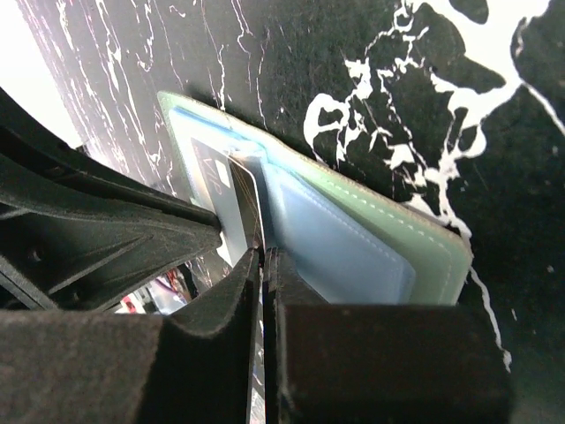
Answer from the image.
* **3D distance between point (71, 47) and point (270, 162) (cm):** 30.3
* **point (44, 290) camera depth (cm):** 14.6
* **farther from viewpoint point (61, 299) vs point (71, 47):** point (71, 47)
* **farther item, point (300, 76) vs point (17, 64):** point (17, 64)
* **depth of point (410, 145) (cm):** 8.3
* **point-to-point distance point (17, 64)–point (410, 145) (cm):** 62.0
